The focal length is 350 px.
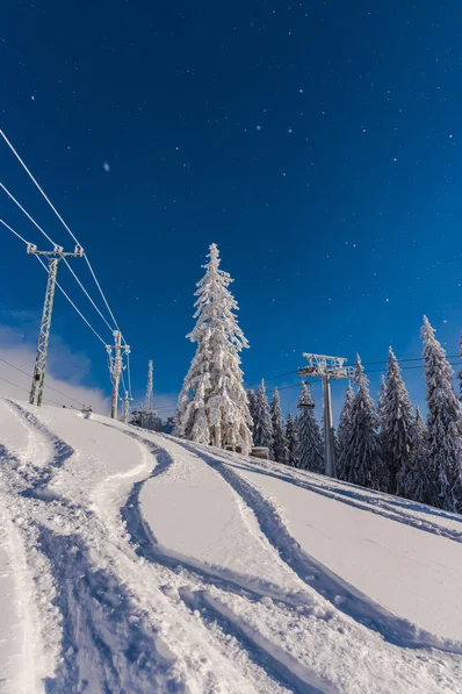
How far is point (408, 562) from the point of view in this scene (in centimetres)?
338

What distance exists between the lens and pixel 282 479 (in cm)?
726

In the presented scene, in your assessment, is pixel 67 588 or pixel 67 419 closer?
pixel 67 588

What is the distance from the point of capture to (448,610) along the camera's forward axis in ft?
8.34

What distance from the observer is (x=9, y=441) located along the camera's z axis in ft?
23.2

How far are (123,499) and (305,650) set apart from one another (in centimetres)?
318

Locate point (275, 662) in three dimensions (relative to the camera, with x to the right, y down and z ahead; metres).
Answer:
(0.25, 1.74, 1.94)

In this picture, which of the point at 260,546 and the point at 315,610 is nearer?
the point at 315,610

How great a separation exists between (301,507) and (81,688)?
12.8 feet

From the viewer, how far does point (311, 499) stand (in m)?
5.75

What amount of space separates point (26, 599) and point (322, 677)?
191cm

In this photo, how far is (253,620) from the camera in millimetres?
2269

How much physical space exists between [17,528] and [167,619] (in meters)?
2.12

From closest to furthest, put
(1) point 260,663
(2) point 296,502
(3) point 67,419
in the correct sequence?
(1) point 260,663 → (2) point 296,502 → (3) point 67,419

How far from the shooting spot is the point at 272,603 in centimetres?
248

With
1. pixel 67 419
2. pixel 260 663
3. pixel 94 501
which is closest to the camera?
pixel 260 663

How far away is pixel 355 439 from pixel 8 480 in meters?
29.6

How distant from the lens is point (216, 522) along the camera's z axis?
3.97m

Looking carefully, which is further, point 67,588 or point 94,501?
point 94,501

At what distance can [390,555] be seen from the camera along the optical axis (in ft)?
11.6

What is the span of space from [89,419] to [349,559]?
11636 millimetres

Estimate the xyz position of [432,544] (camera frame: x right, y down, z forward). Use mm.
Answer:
(2334, 2299, 4071)

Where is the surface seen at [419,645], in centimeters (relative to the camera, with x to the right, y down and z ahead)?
(116, 184, 215)
